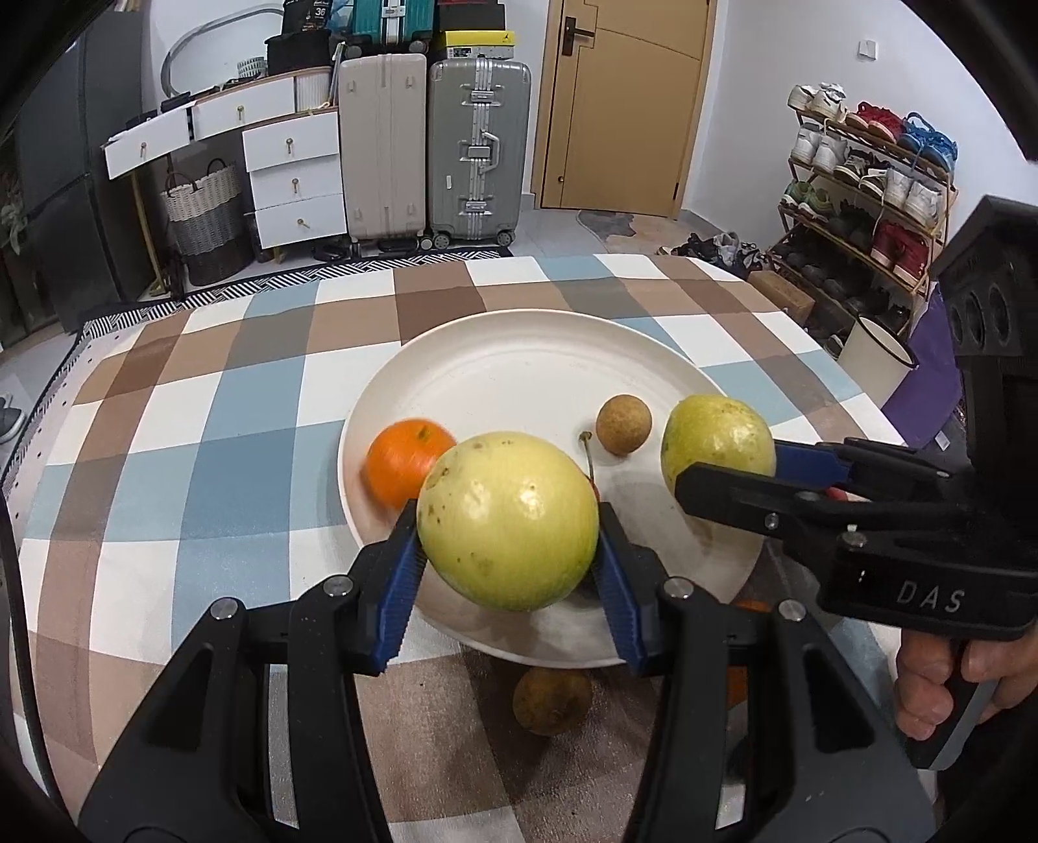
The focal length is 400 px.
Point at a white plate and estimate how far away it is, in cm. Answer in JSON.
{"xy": [538, 373], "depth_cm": 26.9}
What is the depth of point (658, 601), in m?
0.068
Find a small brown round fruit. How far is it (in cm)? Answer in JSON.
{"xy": [625, 419], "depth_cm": 21.7}
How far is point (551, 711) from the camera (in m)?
0.115
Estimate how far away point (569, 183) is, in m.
2.093
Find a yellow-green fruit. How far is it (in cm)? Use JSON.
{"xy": [506, 508], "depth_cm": 8.4}
